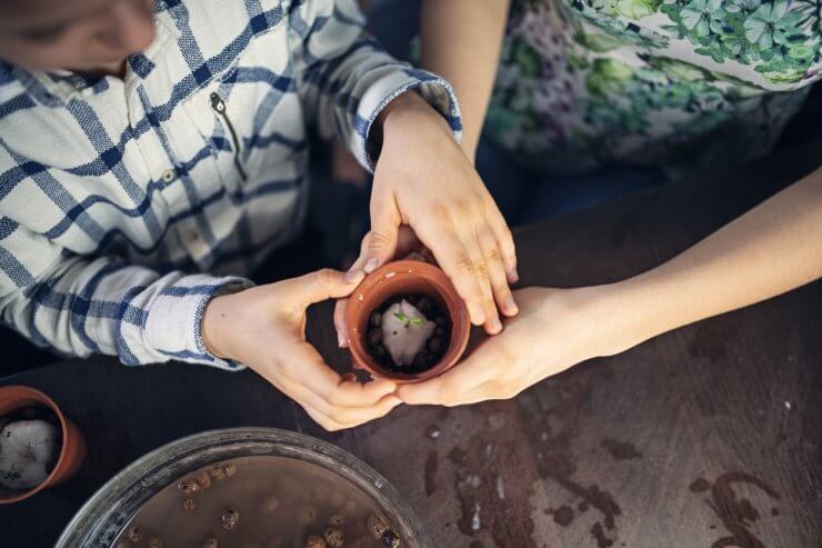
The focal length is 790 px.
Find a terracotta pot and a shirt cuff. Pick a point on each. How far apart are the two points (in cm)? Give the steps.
Terracotta pot: pixel (406, 286), depth: about 51.5 cm
Shirt cuff: pixel (188, 318), depth: about 50.1 cm
Difference in the image plane: about 13.9 cm
Depth difference = 51.5 - 50.1 = 1.4 cm
Total distance = sqrt(difference in the image plane^2 + depth difference^2) = sqrt(13.9^2 + 1.4^2) = 14.0 cm
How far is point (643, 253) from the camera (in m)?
0.568
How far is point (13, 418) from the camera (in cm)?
49.4
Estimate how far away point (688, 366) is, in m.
0.546
